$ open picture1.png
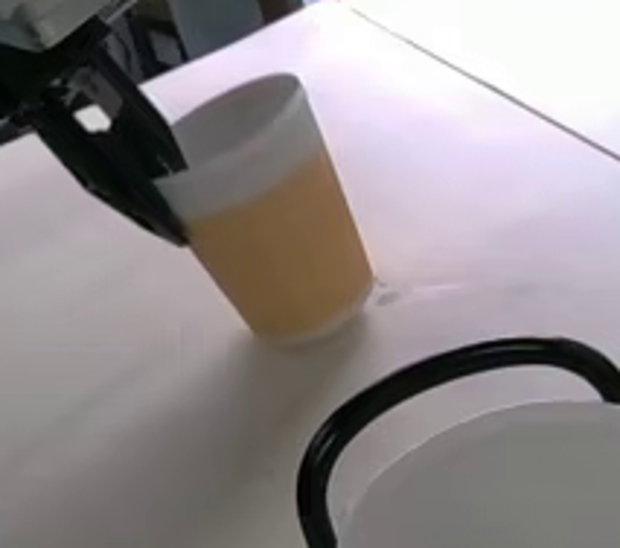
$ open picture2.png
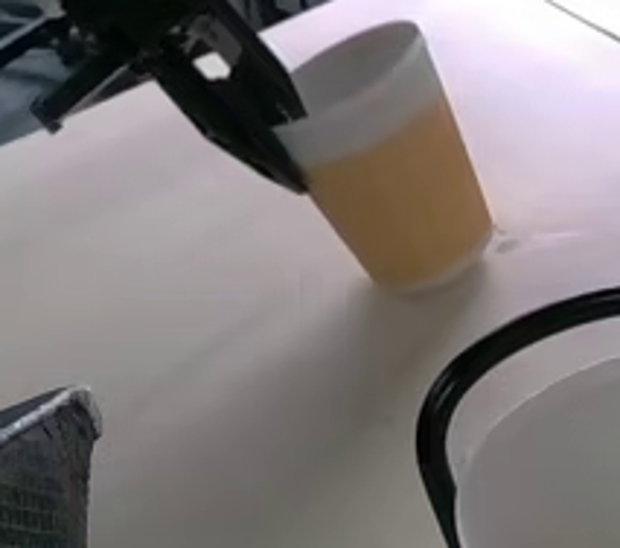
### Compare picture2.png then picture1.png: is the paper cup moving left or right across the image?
left

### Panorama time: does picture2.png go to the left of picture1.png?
yes

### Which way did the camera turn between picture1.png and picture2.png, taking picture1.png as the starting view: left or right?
left

